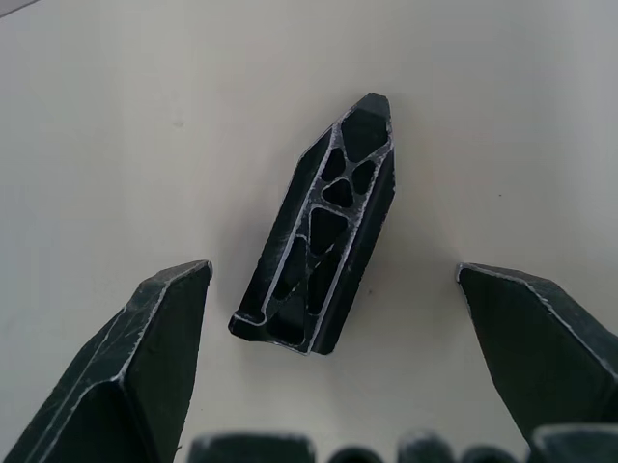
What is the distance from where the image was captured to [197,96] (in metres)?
0.116

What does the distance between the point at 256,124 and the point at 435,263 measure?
6.4 cm

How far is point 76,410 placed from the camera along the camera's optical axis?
0.054 metres

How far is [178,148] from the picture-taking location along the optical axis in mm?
116

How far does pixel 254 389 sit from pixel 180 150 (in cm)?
7.3

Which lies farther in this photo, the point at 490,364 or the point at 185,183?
the point at 185,183

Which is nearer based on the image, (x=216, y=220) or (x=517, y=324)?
(x=517, y=324)

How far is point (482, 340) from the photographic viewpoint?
0.305 ft

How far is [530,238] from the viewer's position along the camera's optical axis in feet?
0.321

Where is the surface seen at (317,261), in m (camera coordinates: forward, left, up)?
(0.093, -0.002, -0.008)

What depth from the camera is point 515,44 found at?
0.333 ft

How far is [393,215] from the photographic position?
10.1cm

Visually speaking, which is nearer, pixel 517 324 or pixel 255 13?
pixel 517 324

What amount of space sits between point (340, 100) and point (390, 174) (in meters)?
0.027

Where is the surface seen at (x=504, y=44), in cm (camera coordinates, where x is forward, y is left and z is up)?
(10.2, -5.4, 5.0)

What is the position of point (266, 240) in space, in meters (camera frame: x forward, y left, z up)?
(0.107, 0.011, -0.003)

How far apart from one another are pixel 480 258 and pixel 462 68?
0.171 ft

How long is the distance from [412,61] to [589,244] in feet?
0.219

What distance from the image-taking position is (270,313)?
93 mm

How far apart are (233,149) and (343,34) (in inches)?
1.79

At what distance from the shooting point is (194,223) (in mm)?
113
